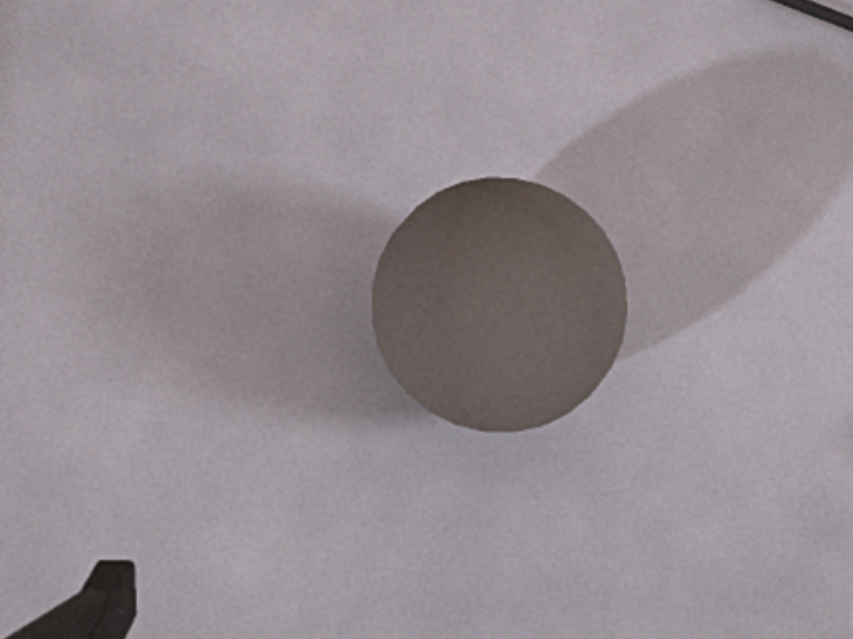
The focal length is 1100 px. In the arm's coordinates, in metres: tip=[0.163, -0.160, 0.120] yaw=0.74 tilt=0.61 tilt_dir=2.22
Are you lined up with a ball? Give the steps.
Ball: at (499, 305)
Where the gripper would land if lowered straight down: (430, 634)
Error right in the image ≈ 0.009 m
Error up in the image ≈ 0.058 m
Image right, in the arm's axes = (cos(yaw), sin(yaw)) = (cos(0.74), sin(0.74)) = (0.738, 0.674)
Image up, in the arm's axes = (-sin(yaw), cos(yaw)) = (-0.674, 0.738)
Move = error right · image right + error up · image up = 0.009 · (0.738, 0.674) + 0.058 · (-0.674, 0.738) = (-0.032, 0.049) m
Target = tip + move = (0.163, -0.160) + (-0.032, 0.049) = (0.131, -0.111) m
Length of the move = √((-0.032)² + 0.049²) = 0.059 m
Lined up (within 0.02 m)? 0.059 ≥ 0.02, so no
